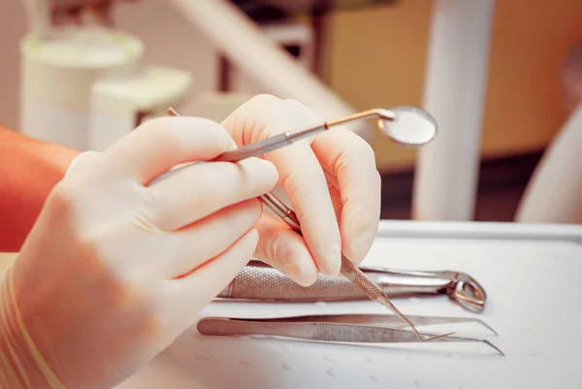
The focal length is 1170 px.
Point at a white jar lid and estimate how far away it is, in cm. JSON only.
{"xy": [83, 48], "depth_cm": 102.1}
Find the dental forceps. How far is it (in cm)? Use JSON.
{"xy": [328, 329], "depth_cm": 53.7}
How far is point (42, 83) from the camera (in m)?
0.988
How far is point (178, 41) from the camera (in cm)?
132.8
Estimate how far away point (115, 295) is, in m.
0.438
